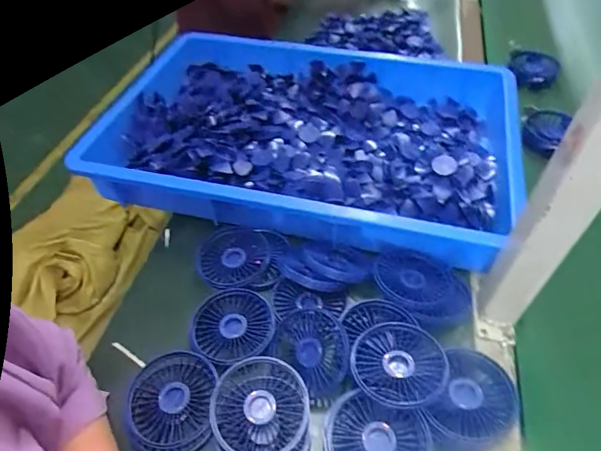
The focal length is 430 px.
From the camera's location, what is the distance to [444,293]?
1.600ft

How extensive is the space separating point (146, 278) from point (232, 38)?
0.38 meters

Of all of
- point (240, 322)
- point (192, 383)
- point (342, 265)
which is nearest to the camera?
point (192, 383)

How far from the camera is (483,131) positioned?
65.1 centimetres

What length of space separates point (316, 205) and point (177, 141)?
0.786 ft

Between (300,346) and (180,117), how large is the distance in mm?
408

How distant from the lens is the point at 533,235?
373 millimetres

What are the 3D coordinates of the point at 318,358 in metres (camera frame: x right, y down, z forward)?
(0.018, 0.132, 0.434)

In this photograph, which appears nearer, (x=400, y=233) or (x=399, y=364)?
(x=399, y=364)

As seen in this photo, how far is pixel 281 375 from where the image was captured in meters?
0.42

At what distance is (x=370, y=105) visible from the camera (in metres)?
0.67

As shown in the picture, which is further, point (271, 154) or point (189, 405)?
point (271, 154)

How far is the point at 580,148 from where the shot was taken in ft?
1.00

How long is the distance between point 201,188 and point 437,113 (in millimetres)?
392

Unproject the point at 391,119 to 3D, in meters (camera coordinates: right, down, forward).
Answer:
(0.141, -0.164, 0.674)

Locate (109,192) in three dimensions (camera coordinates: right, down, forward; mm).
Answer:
(-261, -45, 592)

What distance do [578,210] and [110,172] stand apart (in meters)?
0.50

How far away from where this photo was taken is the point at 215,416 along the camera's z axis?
40.3 cm

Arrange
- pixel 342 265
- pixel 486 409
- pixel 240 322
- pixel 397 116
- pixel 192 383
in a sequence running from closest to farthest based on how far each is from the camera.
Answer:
pixel 486 409 < pixel 192 383 < pixel 240 322 < pixel 342 265 < pixel 397 116

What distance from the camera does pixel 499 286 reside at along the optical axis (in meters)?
0.43

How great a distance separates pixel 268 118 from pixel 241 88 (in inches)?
2.88

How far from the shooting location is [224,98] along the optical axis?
66.6 cm

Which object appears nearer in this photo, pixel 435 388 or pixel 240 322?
pixel 435 388
